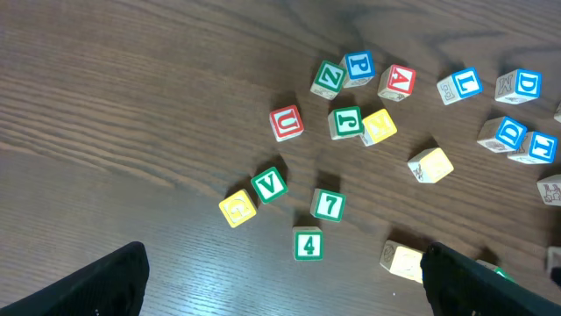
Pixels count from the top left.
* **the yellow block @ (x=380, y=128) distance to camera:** 31.3 cm.
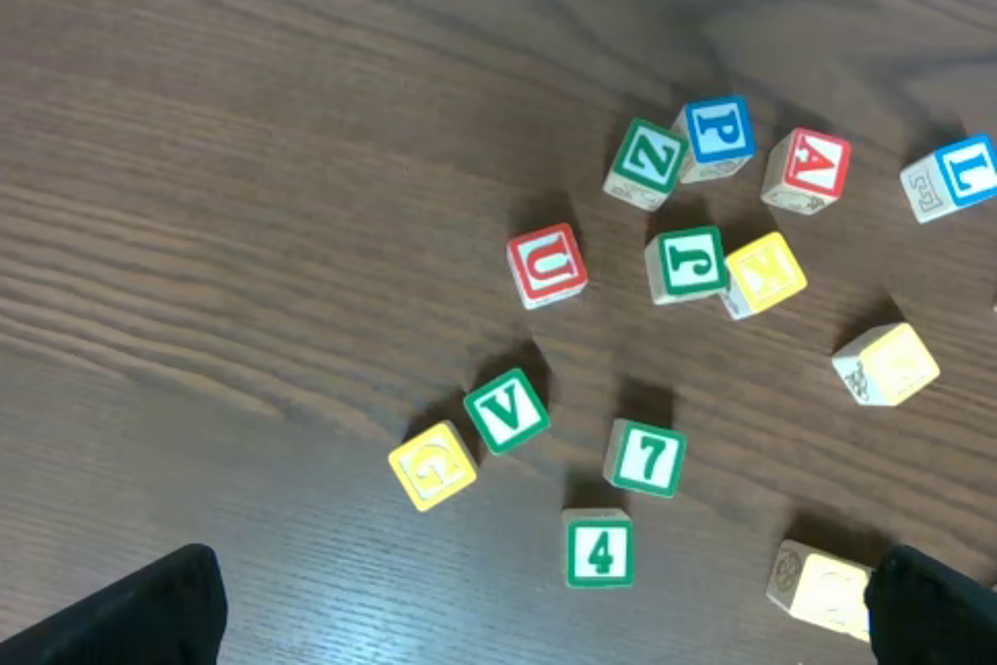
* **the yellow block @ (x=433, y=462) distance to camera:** 30.0 cm.
